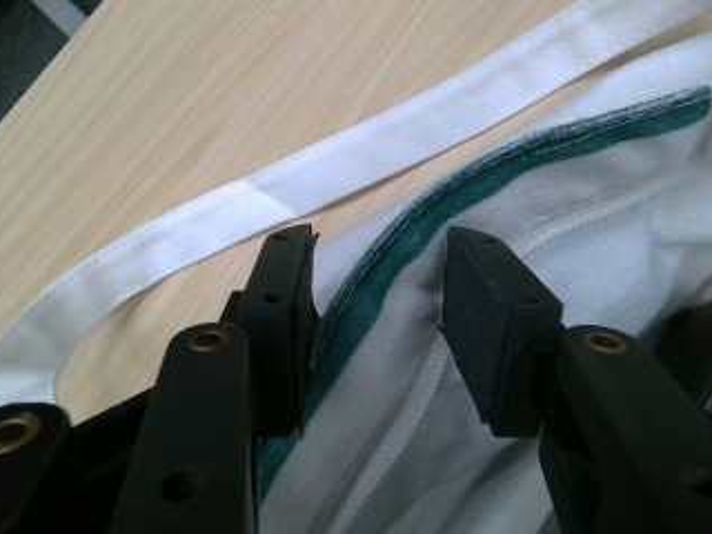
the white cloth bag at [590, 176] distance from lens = 9.4 cm
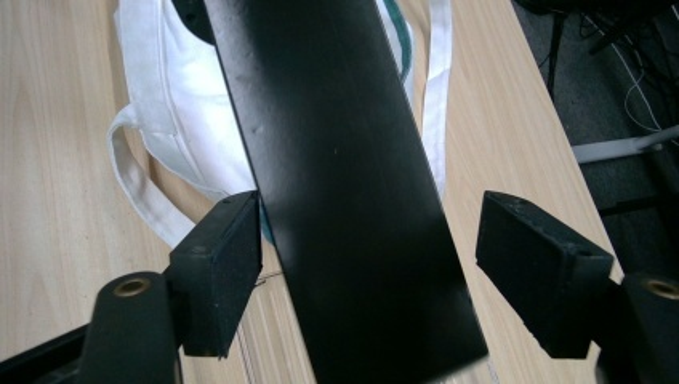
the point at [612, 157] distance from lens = 135.9 cm
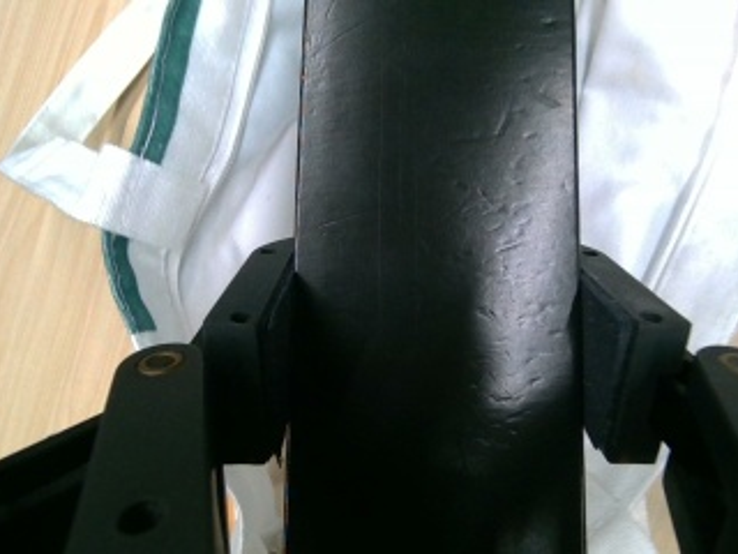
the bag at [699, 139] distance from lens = 18.1 cm
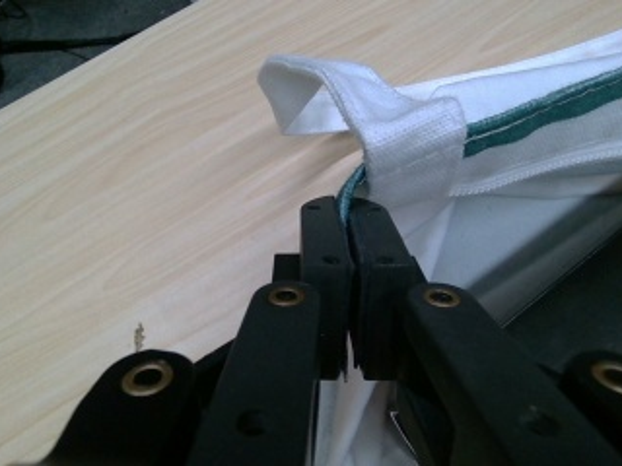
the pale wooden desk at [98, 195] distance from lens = 27.5 cm
